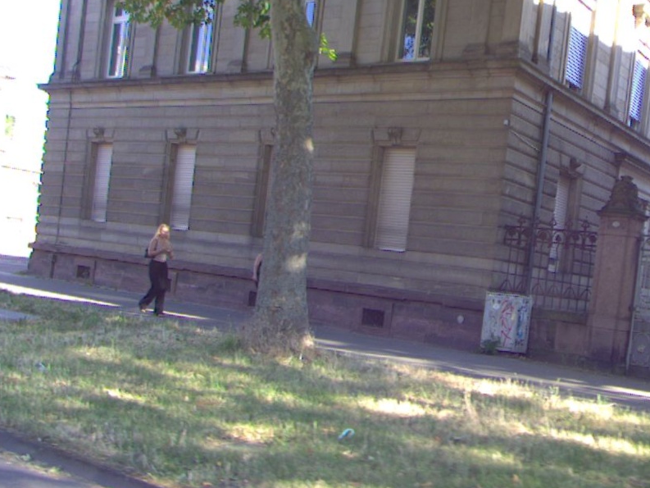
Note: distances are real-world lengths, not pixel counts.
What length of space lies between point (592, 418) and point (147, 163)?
1678 centimetres

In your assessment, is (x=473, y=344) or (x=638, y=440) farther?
(x=473, y=344)

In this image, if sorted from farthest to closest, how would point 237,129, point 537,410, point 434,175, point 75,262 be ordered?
point 75,262 → point 237,129 → point 434,175 → point 537,410

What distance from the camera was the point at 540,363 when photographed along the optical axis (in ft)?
46.9

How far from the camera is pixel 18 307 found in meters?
14.8

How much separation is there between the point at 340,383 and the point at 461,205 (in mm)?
7381

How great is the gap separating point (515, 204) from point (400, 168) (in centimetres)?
288

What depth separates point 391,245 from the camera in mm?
17382

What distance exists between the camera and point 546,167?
1639 cm

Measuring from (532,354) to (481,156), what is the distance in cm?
387

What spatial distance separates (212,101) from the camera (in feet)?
69.6

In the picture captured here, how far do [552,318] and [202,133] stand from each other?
10596 mm

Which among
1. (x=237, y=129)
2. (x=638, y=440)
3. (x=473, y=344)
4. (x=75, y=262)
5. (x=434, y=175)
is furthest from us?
(x=75, y=262)

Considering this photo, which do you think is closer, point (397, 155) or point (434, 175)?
point (434, 175)

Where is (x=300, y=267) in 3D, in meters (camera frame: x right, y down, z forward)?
(-0.29, 0.30, 10.95)

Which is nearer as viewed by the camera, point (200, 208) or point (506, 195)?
point (506, 195)

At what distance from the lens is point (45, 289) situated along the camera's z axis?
69.2 feet

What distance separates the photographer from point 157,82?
73.5ft

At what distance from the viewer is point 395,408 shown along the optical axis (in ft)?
26.7

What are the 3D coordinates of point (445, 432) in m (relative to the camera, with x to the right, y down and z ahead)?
(1.08, 1.64, 7.19)

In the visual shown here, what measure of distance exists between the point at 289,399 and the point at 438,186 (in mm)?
8821

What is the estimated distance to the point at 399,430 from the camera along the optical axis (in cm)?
716

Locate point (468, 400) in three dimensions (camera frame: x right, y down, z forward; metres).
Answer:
(1.50, 1.58, 8.35)
